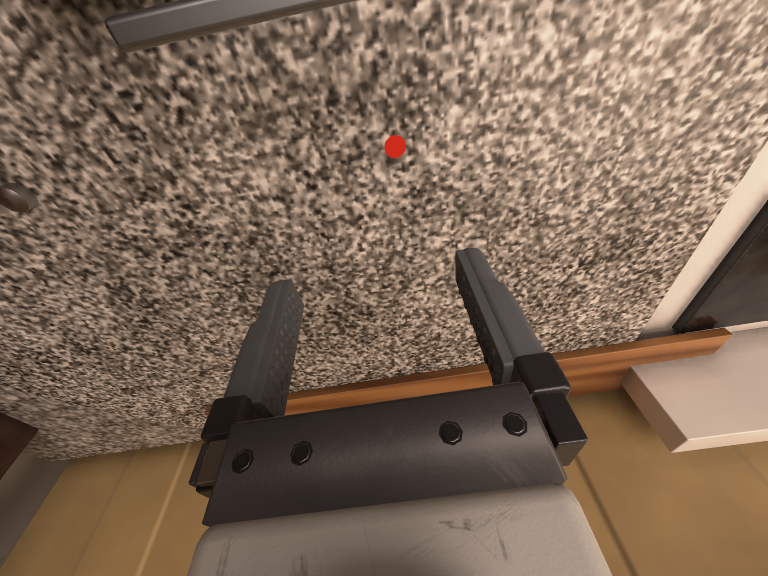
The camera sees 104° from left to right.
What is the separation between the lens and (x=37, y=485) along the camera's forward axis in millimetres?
695

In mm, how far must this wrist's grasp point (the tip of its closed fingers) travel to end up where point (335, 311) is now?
256

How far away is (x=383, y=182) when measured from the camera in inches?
10.62

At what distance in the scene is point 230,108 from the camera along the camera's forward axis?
22.4 cm

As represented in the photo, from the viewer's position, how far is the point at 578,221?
0.312m

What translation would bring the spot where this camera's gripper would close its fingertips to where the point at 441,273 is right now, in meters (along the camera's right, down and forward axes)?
(0.070, -0.013, 0.216)

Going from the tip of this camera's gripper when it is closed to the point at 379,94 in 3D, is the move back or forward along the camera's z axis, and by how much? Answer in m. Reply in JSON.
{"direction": "forward", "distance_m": 0.094}

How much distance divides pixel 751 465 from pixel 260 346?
73.1cm

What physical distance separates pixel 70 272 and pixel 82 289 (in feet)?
0.079

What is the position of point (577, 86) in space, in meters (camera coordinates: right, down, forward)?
(0.148, -0.154, 0.229)

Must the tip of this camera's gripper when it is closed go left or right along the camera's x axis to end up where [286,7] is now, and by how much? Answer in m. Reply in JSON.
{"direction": "left", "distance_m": 0.037}

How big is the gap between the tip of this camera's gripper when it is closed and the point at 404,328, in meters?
0.286

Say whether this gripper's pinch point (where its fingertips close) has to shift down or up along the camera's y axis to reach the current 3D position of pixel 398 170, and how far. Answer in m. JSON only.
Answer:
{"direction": "up", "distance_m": 0.099}

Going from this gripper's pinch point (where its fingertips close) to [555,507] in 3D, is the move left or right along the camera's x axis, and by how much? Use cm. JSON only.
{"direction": "right", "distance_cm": 3.2}

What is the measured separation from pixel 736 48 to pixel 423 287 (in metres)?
0.308

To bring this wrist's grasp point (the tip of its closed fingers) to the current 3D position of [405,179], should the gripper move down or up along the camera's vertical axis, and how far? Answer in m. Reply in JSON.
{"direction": "up", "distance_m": 0.093}

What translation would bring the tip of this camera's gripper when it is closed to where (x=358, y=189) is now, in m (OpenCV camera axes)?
(-0.019, -0.086, 0.142)

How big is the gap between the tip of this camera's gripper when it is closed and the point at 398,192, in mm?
170

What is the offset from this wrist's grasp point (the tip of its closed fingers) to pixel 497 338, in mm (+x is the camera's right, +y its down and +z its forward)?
(37, 19, -42)

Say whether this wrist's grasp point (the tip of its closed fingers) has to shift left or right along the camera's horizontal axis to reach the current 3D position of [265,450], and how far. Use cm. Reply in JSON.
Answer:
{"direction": "left", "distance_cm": 2.2}
